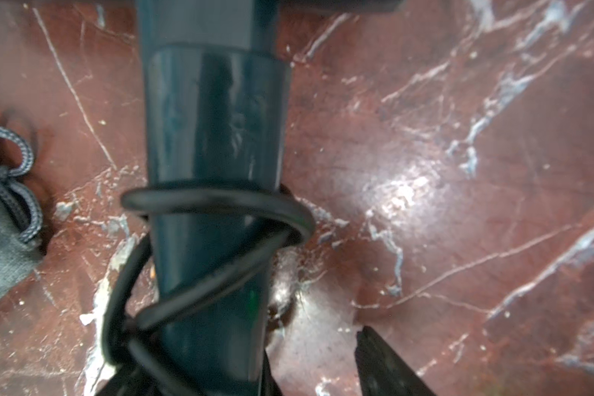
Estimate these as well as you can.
Prompt: When the gripper slides sideways to push the drawstring, which side of the gripper leads, left or right, from the camera's view?
Response: left

Prompt: Which thirds line could the drawstring reach without crossing the centre of the frame: right or left?
Response: left

